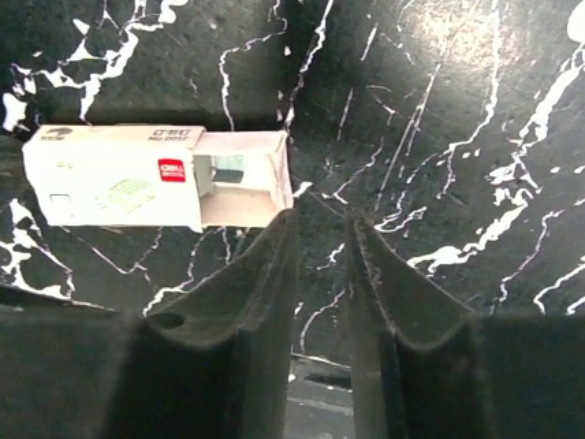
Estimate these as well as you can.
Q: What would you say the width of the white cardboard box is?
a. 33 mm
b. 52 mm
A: a
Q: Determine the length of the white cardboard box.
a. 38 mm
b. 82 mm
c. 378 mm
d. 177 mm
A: b
